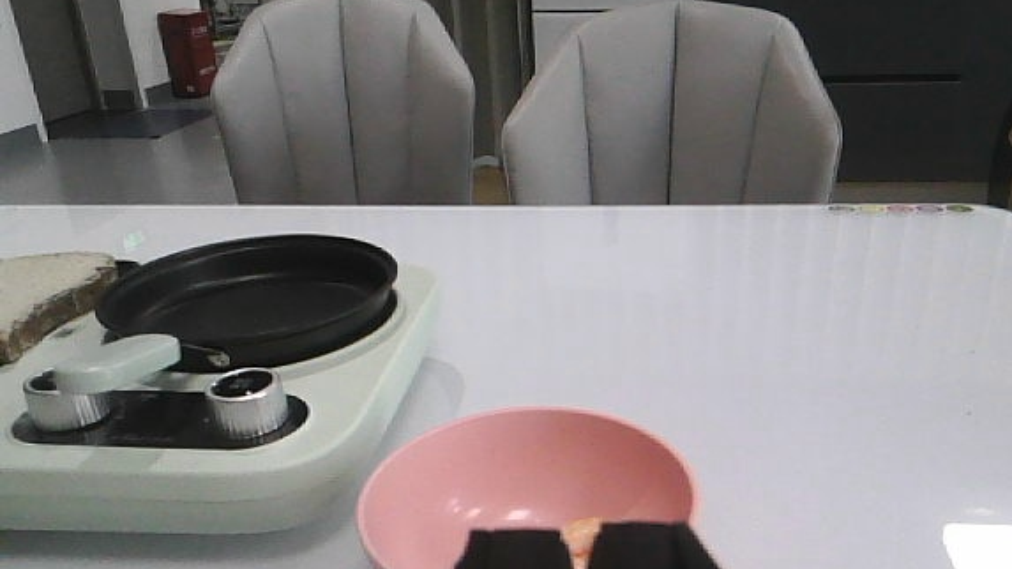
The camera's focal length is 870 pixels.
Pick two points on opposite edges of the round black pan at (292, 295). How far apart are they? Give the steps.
Physical span ≈ 15.3 cm
Edge pixels: (100, 321), (391, 286)
Span in pixels = √((391 − 100)² + (321 − 286)²) = 293 px
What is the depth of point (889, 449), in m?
0.471
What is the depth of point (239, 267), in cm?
56.4
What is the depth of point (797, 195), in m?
1.204
